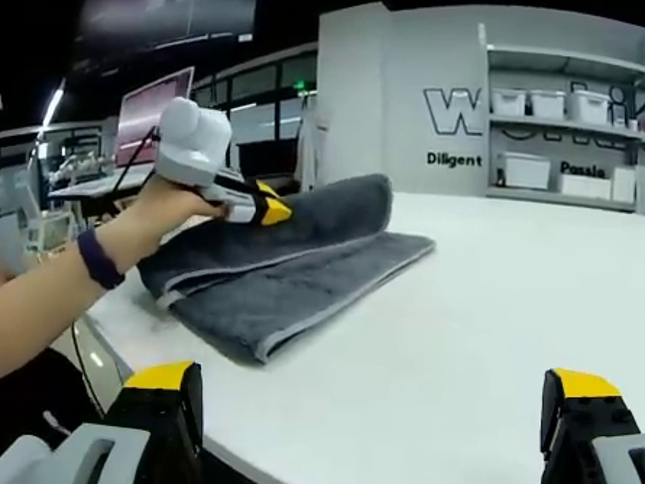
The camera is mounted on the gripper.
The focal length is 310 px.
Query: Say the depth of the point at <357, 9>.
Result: 2.47m, roughly.
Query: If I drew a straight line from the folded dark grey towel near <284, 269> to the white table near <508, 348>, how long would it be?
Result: Straight line: 0.24m.
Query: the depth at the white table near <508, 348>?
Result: Its depth is about 0.18m.
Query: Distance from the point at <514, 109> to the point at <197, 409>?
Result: Looks like 2.53m.
